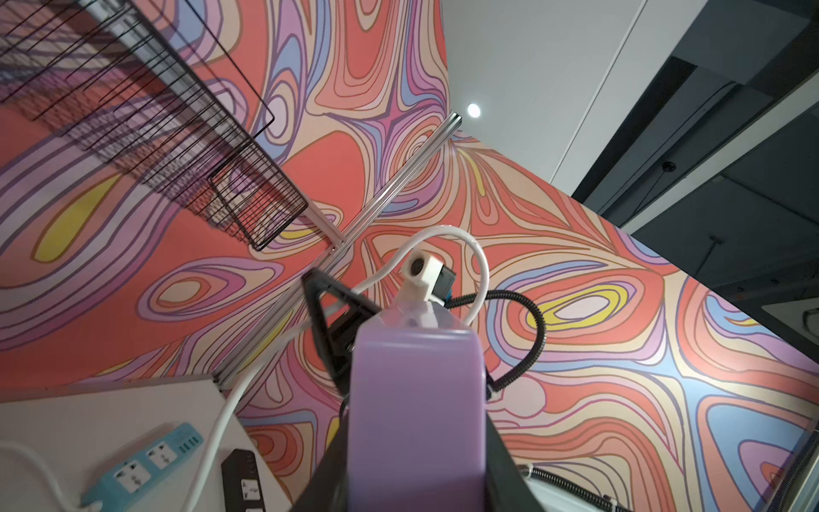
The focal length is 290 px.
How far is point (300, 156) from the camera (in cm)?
56.6
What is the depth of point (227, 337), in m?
0.70
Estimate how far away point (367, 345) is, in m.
0.07
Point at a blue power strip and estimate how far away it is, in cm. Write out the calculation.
Location: (132, 478)
Edge pixels: (131, 456), (154, 486)
Span in the image = √((154 - 131)² + (486 - 456)²) = 38 px
Actual span ≈ 5.2 cm
Depth = focal length · actual span / span in the image = 290 · 5.2 / 38 = 39.7 cm
